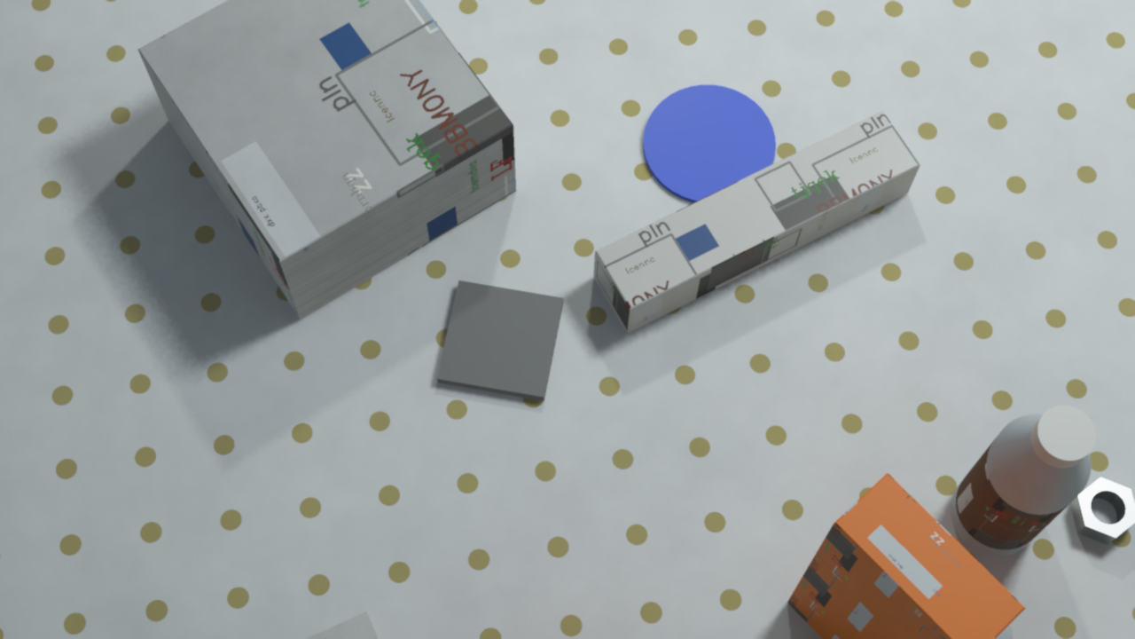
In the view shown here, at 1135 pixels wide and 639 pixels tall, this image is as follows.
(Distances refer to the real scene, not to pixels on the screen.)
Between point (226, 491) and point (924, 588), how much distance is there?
0.426 m

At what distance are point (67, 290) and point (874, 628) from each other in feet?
1.760

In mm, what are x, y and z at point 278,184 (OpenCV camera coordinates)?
(-169, -79, 984)

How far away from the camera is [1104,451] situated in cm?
102.1

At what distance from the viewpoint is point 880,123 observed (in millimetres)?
1059

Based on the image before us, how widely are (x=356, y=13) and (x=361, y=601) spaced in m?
0.355

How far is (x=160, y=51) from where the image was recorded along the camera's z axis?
1.017 m

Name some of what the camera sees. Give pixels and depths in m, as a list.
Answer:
- box (754, 221): 1.032 m

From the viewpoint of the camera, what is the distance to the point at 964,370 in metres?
1.040

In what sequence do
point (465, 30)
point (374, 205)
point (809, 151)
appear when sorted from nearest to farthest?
1. point (374, 205)
2. point (809, 151)
3. point (465, 30)

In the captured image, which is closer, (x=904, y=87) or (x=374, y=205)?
(x=374, y=205)

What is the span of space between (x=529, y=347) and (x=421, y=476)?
10.3cm

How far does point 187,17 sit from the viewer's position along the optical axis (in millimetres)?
1130

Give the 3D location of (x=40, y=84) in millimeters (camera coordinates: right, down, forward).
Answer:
(-348, -155, 1110)

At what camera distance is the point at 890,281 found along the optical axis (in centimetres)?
106.2

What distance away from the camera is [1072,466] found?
34.28 inches

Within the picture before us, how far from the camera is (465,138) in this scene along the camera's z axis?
0.997 metres

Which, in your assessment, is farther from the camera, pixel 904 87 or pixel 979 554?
pixel 904 87
